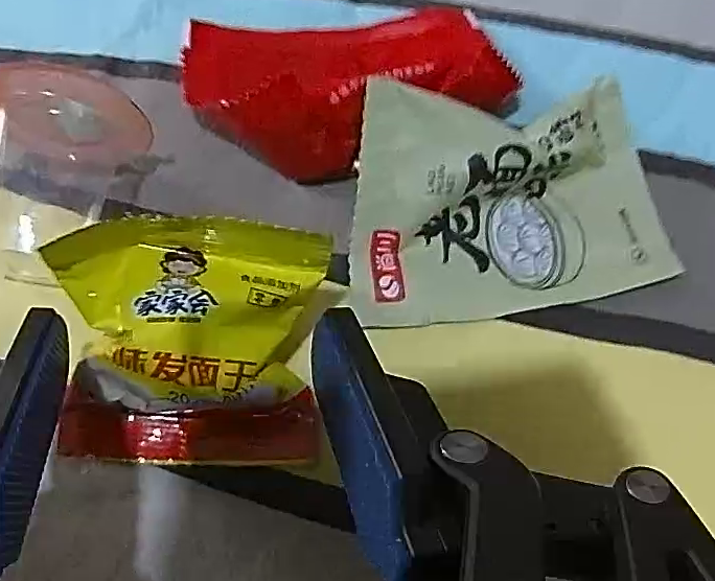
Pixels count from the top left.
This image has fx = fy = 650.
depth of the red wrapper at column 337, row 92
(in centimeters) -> 14.9 centimeters
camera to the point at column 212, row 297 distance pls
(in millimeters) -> 113 millimeters
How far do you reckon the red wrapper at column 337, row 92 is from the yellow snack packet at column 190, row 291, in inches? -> 2.6 inches
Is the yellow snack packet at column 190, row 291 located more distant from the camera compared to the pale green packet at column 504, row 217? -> no
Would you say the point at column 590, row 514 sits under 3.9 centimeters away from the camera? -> no
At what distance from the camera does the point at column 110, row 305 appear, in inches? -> 4.3 inches
